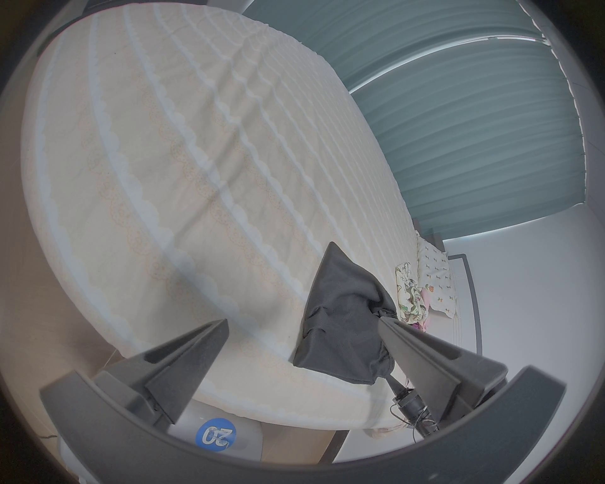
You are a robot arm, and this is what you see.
<question>Give an estimate of the distance between the point at 333,193 and the point at 444,165. Report lengths in m. Roughly is fine. Return JSON.</question>
<answer>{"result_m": 1.56}</answer>
<question>What's the camera depth reading for the point at 444,165, in m? Roughly is fine. Return JSON.</question>
<answer>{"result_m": 1.10}</answer>
<question>Please tell me the depth of the point at 400,265 as seen from the camera. Report lengths in m. Roughly is fine. Return JSON.</question>
<answer>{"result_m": 0.64}</answer>
